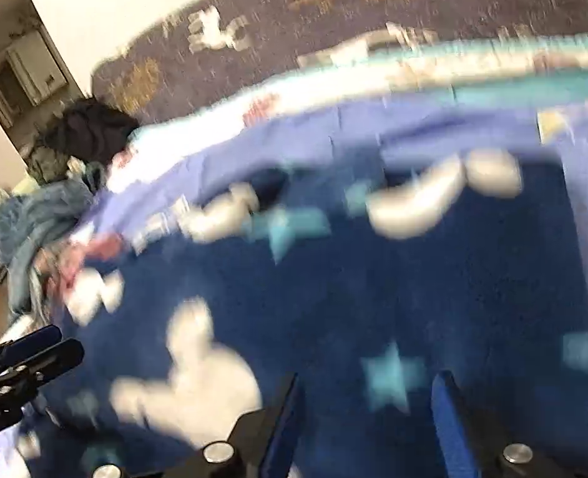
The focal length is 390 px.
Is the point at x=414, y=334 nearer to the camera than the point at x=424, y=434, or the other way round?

I'd say the point at x=424, y=434.

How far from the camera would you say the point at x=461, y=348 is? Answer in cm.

I'd say 12.8 centimeters.

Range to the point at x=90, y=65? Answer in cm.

151.7 centimeters from the camera.

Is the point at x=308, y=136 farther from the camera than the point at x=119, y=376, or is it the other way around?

The point at x=308, y=136 is farther.

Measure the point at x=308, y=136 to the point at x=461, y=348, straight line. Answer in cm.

approx 54.9 centimeters

